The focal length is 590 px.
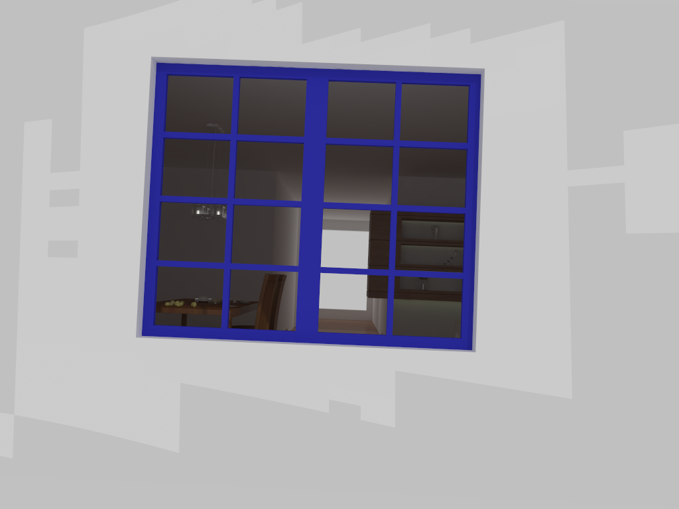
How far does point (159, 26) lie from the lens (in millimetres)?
3008

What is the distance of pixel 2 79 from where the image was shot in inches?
119

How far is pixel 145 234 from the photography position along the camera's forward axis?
119 inches

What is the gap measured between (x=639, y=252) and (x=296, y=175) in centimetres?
609

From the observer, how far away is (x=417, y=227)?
808 centimetres

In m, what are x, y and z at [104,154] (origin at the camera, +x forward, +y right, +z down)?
(2.99, -1.19, -0.51)

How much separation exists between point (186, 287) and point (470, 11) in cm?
612

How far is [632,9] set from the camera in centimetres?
298

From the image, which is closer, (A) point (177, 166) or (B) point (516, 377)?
(B) point (516, 377)

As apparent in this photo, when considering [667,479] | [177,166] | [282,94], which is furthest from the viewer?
[177,166]

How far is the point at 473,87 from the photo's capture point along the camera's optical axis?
3.06m

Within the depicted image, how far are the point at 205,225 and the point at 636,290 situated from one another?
6.28 m

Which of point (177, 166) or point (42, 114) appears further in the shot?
point (177, 166)

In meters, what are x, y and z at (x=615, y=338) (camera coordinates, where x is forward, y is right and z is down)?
(2.91, 1.37, 0.42)

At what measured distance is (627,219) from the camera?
2935mm

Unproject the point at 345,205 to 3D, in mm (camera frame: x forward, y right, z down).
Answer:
(3044, 33, -252)

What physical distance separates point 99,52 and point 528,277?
2.46 m

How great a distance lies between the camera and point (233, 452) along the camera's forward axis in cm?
292

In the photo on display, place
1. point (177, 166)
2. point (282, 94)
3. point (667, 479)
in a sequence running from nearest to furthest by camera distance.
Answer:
point (667, 479)
point (282, 94)
point (177, 166)

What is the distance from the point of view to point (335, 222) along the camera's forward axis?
48.7ft

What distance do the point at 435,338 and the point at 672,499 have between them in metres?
1.38

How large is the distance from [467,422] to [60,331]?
208cm
